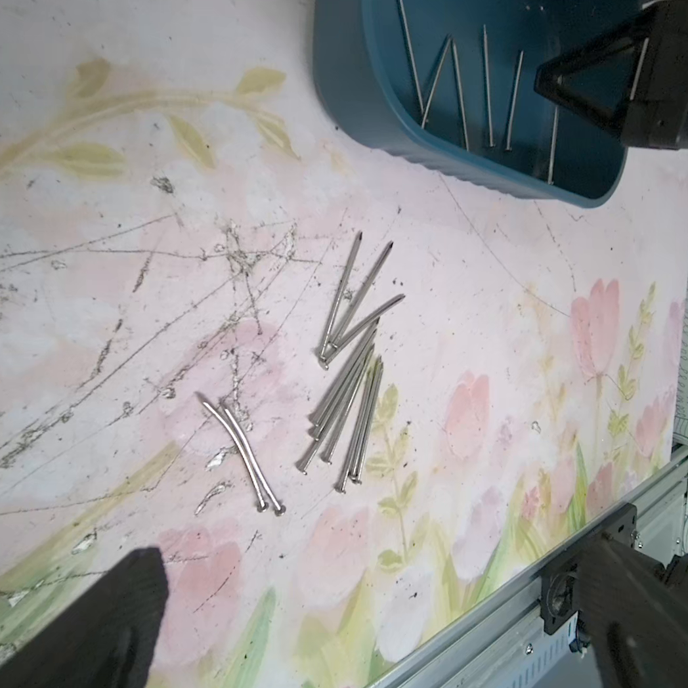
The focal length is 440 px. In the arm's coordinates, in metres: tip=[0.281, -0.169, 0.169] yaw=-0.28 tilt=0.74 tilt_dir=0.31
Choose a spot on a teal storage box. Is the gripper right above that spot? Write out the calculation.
Teal storage box: at (344, 74)
Going straight down, the gripper lands at: (181, 410)
Gap right in the picture ≈ 0.063 m
Gap up in the picture ≈ 0.148 m
Picture right, in the arm's axes = (cos(yaw), sin(yaw)) = (cos(-0.28), sin(-0.28)) = (0.961, -0.276)
Picture up, in the arm's axes = (-sin(yaw), cos(yaw)) = (0.276, 0.961)
Move = gap right · picture right + gap up · picture up = 0.063 · (0.961, -0.276) + 0.148 · (0.276, 0.961) = (0.101, 0.125) m
Goal = tip + move = (0.281, -0.169) + (0.101, 0.125) = (0.382, -0.044) m
Distance to move = √(0.101² + 0.125²) = 0.161 m
Lined up (within 0.02 m)? 0.161 ≥ 0.02, so no
